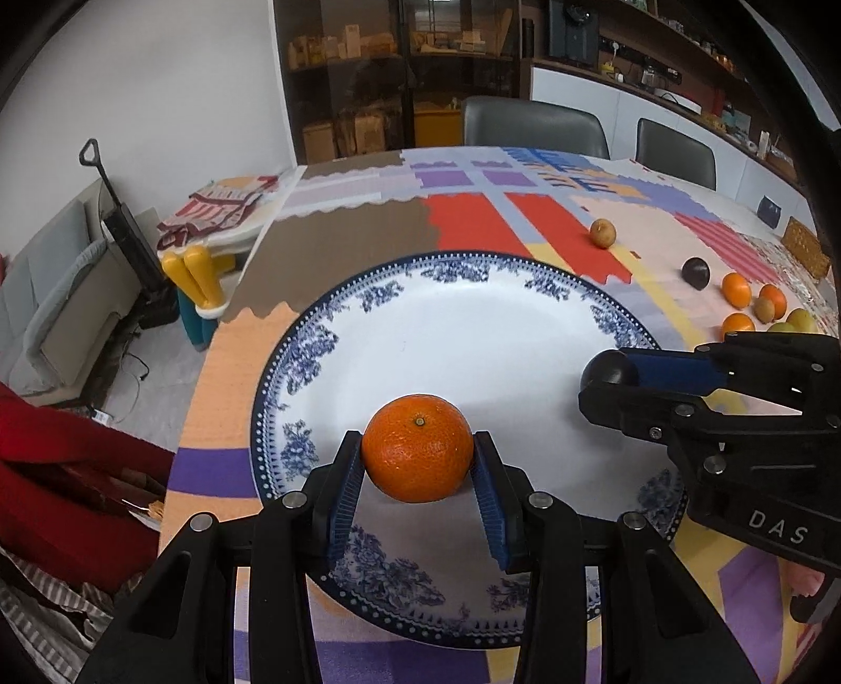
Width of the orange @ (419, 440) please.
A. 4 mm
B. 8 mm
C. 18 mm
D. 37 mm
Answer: D.
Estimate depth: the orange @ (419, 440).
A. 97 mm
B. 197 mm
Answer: A.
